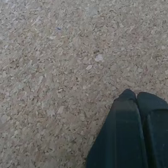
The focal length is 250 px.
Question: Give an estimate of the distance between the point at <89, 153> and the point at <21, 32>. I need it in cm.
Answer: Approximately 7.8 cm.

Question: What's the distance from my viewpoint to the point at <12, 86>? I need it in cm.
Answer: Approximately 11.3 cm.

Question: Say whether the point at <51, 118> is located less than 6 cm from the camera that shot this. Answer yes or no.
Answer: No.

